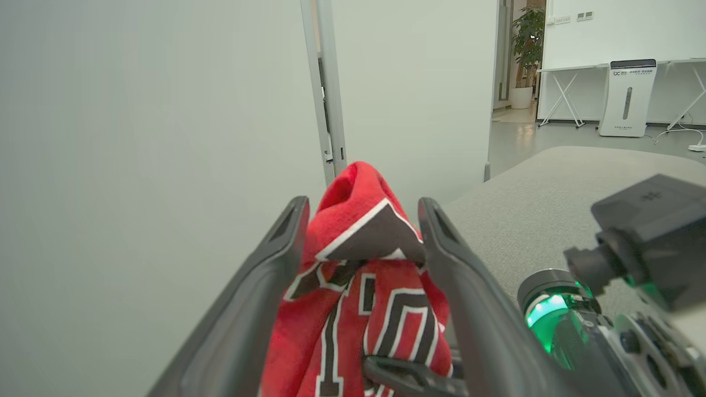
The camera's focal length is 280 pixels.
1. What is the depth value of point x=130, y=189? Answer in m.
Looks like 0.464m.
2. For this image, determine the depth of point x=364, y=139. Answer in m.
That's 0.793m.
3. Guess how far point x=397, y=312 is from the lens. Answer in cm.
12.1cm, roughly.
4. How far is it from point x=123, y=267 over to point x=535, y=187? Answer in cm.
Best guess: 89.2cm.
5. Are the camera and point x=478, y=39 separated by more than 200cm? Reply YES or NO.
NO.
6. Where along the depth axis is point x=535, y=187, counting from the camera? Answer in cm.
Approximately 67.6cm.
